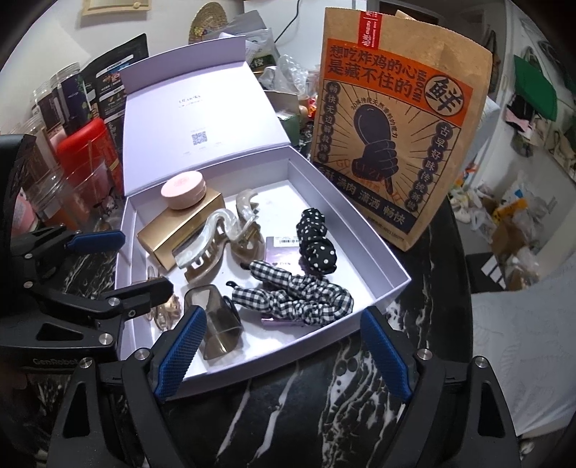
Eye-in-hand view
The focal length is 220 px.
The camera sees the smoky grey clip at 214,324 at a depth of 14 cm.
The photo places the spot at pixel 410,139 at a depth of 15 cm.
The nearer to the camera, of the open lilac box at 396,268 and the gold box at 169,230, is the open lilac box.
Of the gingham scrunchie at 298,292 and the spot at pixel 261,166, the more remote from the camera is the spot at pixel 261,166.
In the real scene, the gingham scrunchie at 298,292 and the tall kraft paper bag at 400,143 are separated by 16 cm, point to point.
